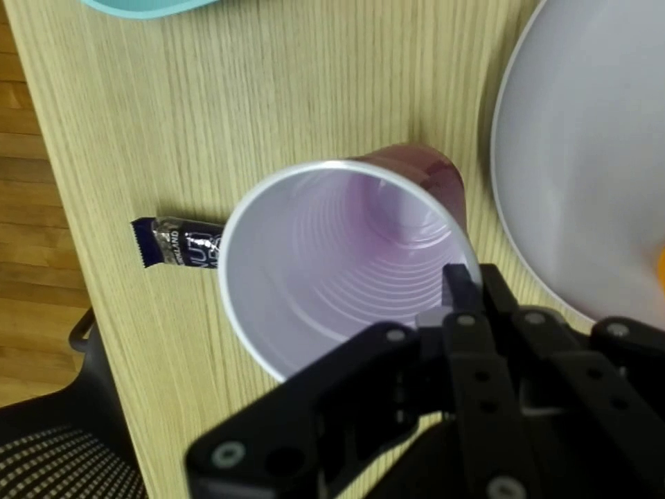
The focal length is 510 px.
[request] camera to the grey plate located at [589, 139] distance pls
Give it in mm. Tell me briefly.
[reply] In camera coordinates, the grey plate located at [589, 139] has a depth of 276 mm.
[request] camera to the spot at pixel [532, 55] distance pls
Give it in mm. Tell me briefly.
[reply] In camera coordinates, the spot at pixel [532, 55] has a depth of 266 mm.
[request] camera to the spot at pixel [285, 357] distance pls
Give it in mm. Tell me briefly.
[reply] In camera coordinates, the spot at pixel [285, 357] has a depth of 189 mm.
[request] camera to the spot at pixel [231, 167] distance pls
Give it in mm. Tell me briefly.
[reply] In camera coordinates, the spot at pixel [231, 167] has a depth of 340 mm.
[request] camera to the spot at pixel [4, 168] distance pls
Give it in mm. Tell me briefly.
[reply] In camera coordinates, the spot at pixel [4, 168] has a depth of 1332 mm.
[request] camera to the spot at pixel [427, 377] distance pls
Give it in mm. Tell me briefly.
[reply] In camera coordinates, the spot at pixel [427, 377] has a depth of 122 mm.
